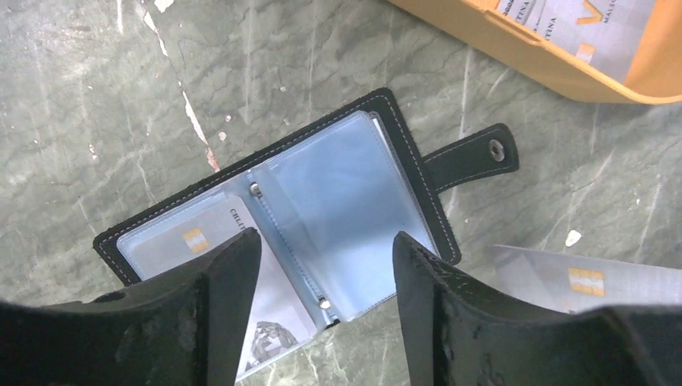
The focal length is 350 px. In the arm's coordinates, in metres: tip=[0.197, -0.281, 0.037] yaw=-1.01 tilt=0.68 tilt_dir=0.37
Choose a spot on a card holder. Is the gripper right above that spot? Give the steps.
Card holder: pixel (337, 188)
Spot straight below the gripper: (321, 221)
Offset right in the image ≈ 0.008 m
Offset up in the image ≈ 0.016 m
Image right, in the arm's axes = (cos(yaw), sin(yaw)) = (cos(-1.01), sin(-1.01)) = (0.532, -0.847)
Image up, in the arm's axes = (-sin(yaw), cos(yaw)) = (0.847, 0.532)
Move = offset right × image right + offset up × image up = 0.008 × (0.532, -0.847) + 0.016 × (0.847, 0.532) = (0.018, 0.002) m
Goal = tip + move = (0.197, -0.281) + (0.018, 0.002) = (0.215, -0.279) m
Distance to move = √(0.018² + 0.002²) = 0.018 m
Lined up (within 0.02 m)? 0.018 < 0.02, so yes
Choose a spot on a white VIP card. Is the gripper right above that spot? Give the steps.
White VIP card: pixel (593, 27)
Spot straight below the gripper: (321, 221)
Offset right in the image ≈ 0.126 m
Offset up in the image ≈ 0.092 m
Image right, in the arm's axes = (cos(yaw), sin(yaw)) = (cos(-1.01), sin(-1.01)) = (0.532, -0.847)
Image up, in the arm's axes = (-sin(yaw), cos(yaw)) = (0.847, 0.532)
Move = offset right × image right + offset up × image up = 0.126 × (0.532, -0.847) + 0.092 × (0.847, 0.532) = (0.145, -0.058) m
Goal = tip + move = (0.197, -0.281) + (0.145, -0.058) = (0.342, -0.339) m
Distance to move = √(0.145² + (-0.058)²) = 0.156 m
Lined up (within 0.02 m)? 0.156 ≥ 0.02, so no
